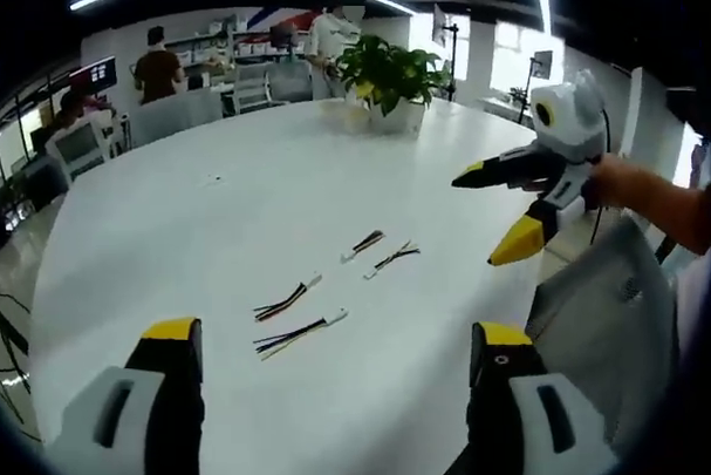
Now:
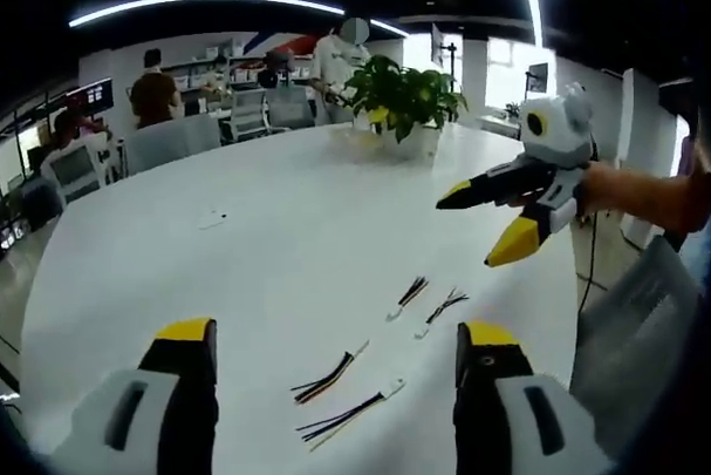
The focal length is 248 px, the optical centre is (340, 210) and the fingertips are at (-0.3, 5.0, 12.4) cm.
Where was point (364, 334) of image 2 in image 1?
[317, 269]
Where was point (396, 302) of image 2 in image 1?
[351, 247]
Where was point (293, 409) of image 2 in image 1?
[253, 325]
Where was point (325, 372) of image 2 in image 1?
[282, 299]
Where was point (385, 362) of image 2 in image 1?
[334, 295]
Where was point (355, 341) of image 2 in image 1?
[310, 276]
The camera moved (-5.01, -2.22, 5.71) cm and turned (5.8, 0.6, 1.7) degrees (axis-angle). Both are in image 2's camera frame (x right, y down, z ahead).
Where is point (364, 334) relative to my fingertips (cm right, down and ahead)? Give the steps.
Match in image 1: (317, 269)
Lens distortion: small
Without the rotation = (317, 269) rotated by (-5.8, -0.6, -1.7) degrees = (316, 297)
Disparity in x = 316 − 364 = -48 px
Pixels from centre = 316 − 340 = -24 px
Depth = (focal length × move right − pixels from centre × move ahead) / disparity = (248 × (-5.01) − (-24) × 5.71) / (-48) = (-1242.48 − (-137.04)) / (-48) = -1105.44 / (-48) = 23.0 cm
Right of the camera ≈ 2.5 cm
Down from the camera ≈ 12.7 cm
Offset = (right, down, depth) − fingertips = (2.5, 12.7, 23.0) − (-0.3, 5.0, 12.4) = (2.8, 7.7, 10.6) cm
Would the fingertips close on that exact spot? no
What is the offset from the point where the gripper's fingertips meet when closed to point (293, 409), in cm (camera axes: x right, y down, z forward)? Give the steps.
Match in image 1: (253, 325)
Lens distortion: too large to triangulate
Depth by eye ≈ 15.7 cm
Right of the camera ≈ -4.0 cm
Down from the camera ≈ 16.9 cm
Offset = (right, down, depth) − fingertips = (-4.0, 16.9, 15.7) − (-0.3, 5.0, 12.4) = (-3.7, 11.9, 3.3) cm
Would the fingertips close on that exact spot? no
